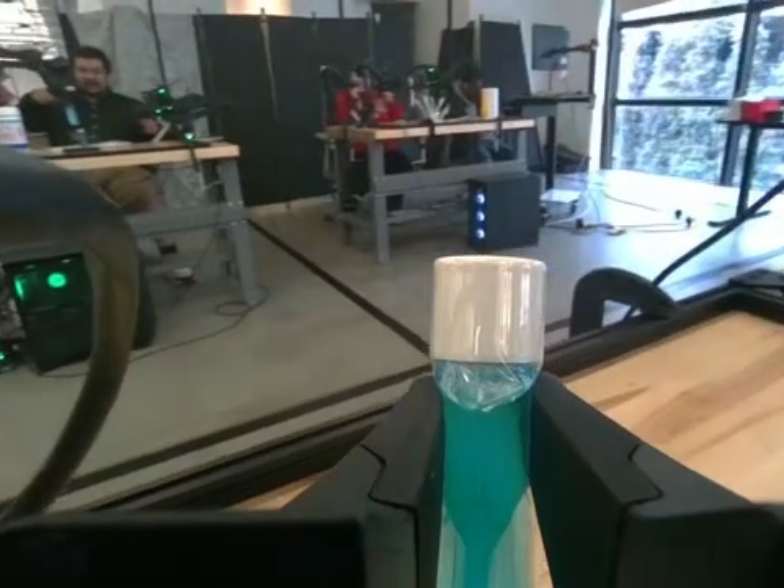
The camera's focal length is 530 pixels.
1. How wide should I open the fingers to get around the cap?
roughly 2.0 centimetres
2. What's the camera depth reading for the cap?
About 9.2 centimetres.
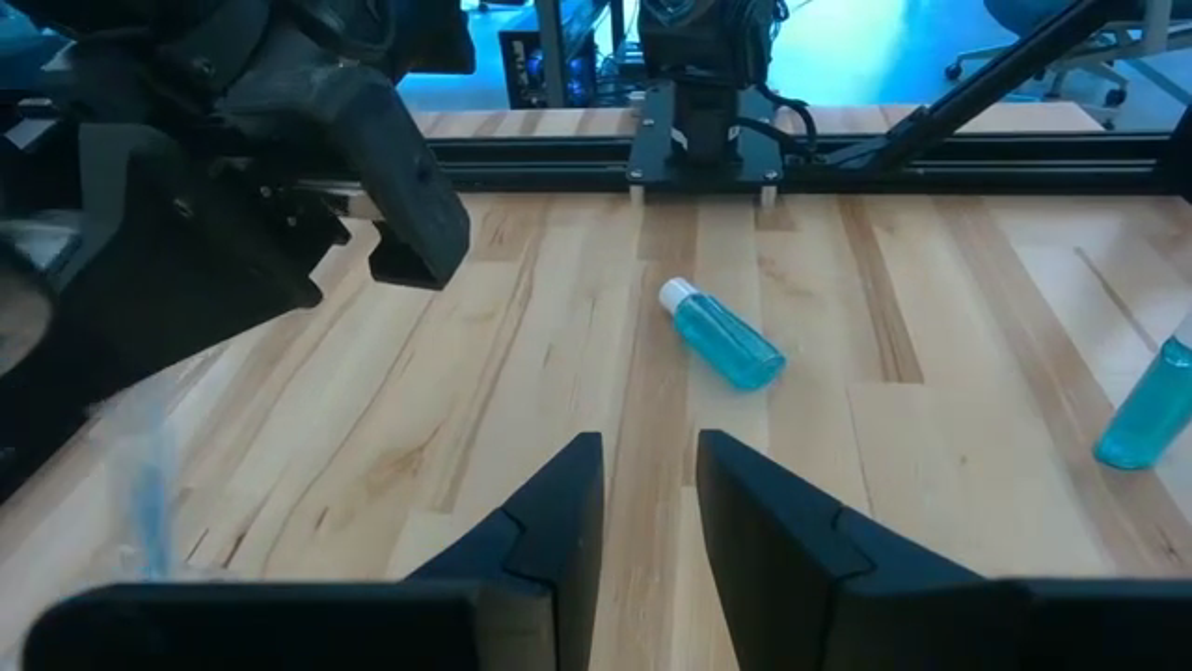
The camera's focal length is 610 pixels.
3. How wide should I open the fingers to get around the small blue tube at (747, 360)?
roughly 3.0 centimetres
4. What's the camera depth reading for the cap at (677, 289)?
About 38.0 centimetres.
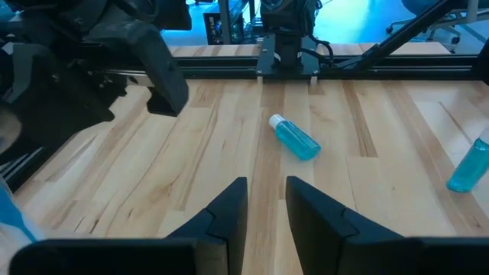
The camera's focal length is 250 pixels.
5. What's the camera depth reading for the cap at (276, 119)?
About 38.1 centimetres.
